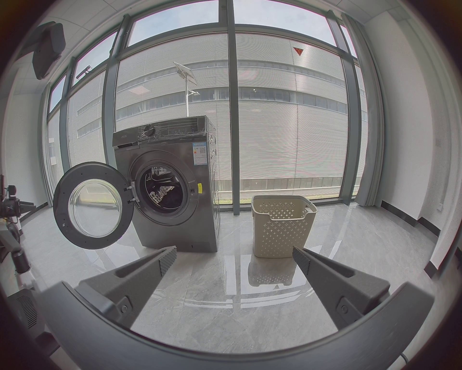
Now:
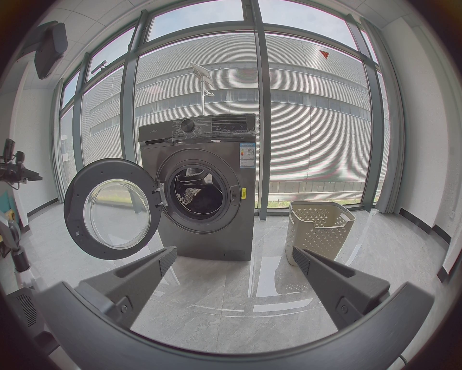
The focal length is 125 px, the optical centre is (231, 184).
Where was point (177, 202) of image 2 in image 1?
[148, 198]
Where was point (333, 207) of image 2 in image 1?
[298, 201]
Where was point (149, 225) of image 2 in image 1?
[120, 218]
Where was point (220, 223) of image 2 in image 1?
[184, 216]
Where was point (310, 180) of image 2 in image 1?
[283, 175]
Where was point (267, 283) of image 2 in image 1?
[230, 273]
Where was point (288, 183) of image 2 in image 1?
[261, 179]
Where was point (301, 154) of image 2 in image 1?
[272, 150]
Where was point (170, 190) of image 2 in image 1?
[140, 187]
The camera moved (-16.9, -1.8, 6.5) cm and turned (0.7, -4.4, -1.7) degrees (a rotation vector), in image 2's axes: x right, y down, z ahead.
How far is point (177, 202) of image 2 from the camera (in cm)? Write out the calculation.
Match in image 1: (148, 198)
Lens distortion: too large to triangulate
Estimated depth ≈ 66.5 cm
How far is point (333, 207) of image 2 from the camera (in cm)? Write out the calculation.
Match in image 1: (298, 201)
Lens distortion: too large to triangulate
Estimated depth ≈ 71.5 cm
